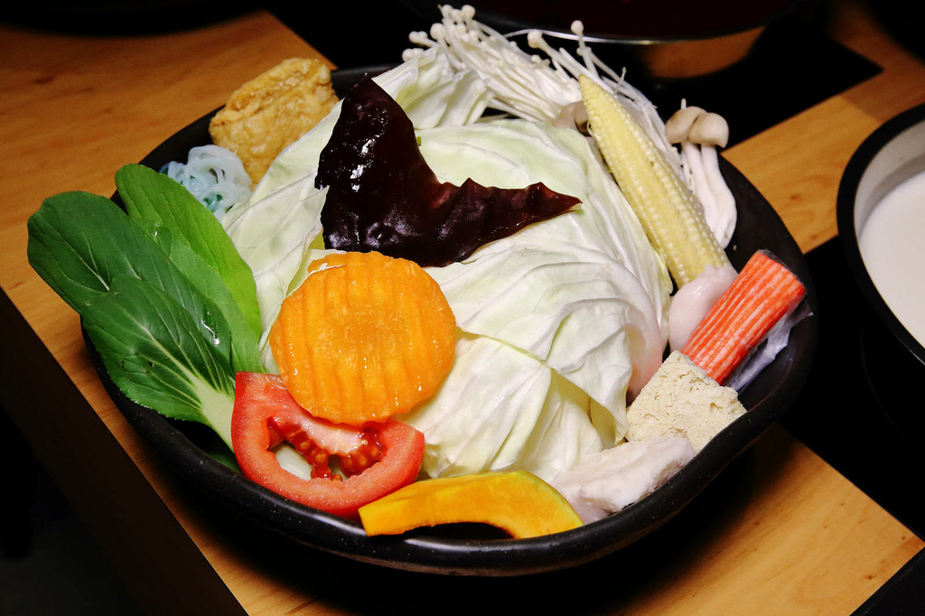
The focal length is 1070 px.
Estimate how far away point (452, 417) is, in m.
0.300
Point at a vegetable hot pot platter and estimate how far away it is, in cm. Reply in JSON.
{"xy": [438, 306], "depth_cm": 30.1}
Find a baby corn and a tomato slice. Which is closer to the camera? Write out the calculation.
Baby corn: pixel (652, 188), depth: about 36.8 cm
Tomato slice: pixel (318, 442), depth: about 29.4 cm
Compare the depths: 29.4 < 36.8
Closer: tomato slice
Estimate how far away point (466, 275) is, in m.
0.317
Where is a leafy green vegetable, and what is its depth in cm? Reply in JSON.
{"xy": [148, 303], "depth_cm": 28.9}
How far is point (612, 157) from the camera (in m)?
0.371
